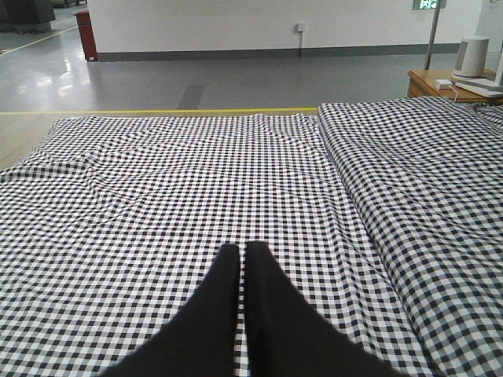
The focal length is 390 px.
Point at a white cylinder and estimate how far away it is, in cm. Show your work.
Location: (472, 54)
Edges: (467, 76), (475, 36)
Span in pixels = √((475 - 467)² + (76 - 36)²) = 41 px
True span ≈ 17.3 cm
Depth = focal length × true span / span in pixels = 390 × 17.3 / 41 = 164.6 cm
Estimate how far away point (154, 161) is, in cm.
115.9
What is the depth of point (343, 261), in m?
0.747
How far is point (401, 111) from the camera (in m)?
1.241
